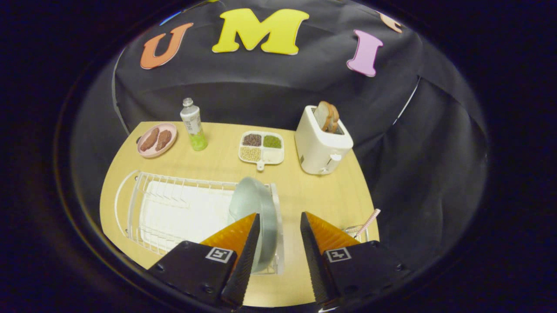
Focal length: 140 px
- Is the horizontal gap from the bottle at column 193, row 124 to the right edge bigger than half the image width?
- yes
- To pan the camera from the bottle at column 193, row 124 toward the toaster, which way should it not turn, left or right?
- left
